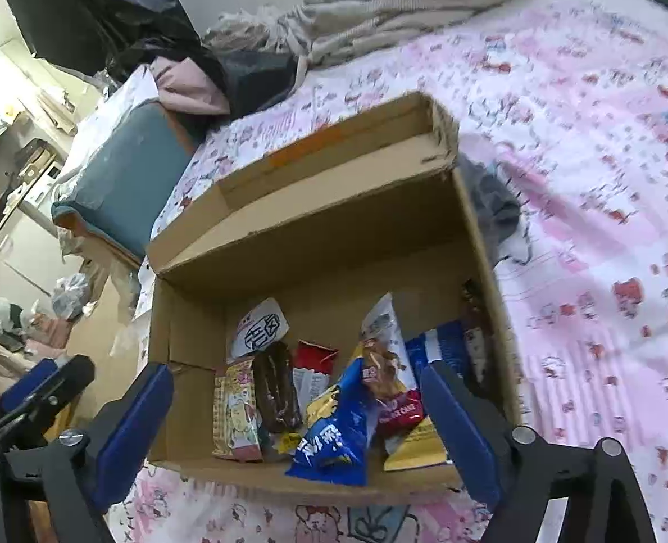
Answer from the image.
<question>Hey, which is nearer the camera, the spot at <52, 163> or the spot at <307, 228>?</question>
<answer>The spot at <307, 228>.</answer>
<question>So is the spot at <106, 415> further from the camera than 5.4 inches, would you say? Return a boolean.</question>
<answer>False</answer>
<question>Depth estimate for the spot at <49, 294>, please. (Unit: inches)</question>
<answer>73.9 inches.</answer>
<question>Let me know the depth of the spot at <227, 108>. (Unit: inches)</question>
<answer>34.2 inches.</answer>
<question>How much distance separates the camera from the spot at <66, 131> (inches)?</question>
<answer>84.5 inches.</answer>
